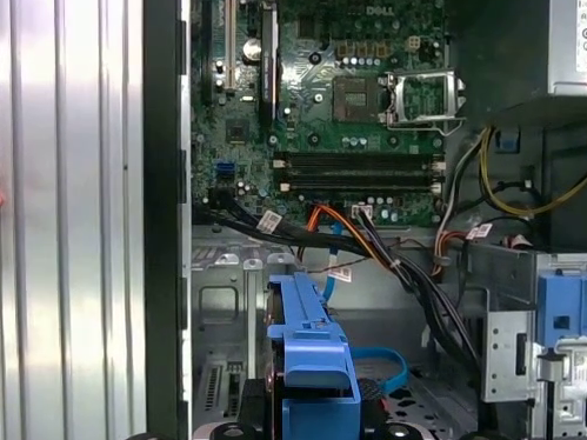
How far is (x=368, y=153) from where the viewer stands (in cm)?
43.9

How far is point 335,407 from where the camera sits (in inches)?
4.92

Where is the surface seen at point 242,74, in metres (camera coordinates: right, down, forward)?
(-0.046, -0.132, 0.424)

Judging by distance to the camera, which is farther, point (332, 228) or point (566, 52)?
point (332, 228)

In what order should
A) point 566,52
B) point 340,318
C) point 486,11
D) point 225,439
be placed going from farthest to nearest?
point 340,318, point 486,11, point 566,52, point 225,439

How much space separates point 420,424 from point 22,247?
1.255 ft

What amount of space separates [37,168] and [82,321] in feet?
0.494

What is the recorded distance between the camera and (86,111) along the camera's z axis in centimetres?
43.0

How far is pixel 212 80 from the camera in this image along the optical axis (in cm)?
42.0

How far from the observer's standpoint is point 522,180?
0.470 metres

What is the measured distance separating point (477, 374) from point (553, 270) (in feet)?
0.296

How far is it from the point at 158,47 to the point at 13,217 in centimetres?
26.3

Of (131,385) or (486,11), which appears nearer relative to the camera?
(486,11)

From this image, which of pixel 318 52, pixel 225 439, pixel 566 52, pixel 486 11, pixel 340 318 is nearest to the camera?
pixel 225 439

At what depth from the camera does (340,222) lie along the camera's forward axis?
1.311 feet

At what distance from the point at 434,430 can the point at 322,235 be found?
171mm

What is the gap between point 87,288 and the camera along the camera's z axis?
0.436 m

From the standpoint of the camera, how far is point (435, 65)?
1.458ft

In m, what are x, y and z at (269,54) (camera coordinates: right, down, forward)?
(-0.018, -0.128, 0.360)

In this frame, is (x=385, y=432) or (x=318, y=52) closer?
(x=385, y=432)

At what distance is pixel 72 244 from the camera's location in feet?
1.420

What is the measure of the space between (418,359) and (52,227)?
37.9 cm

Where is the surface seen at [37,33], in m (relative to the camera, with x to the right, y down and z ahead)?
(-0.239, -0.174, 0.423)
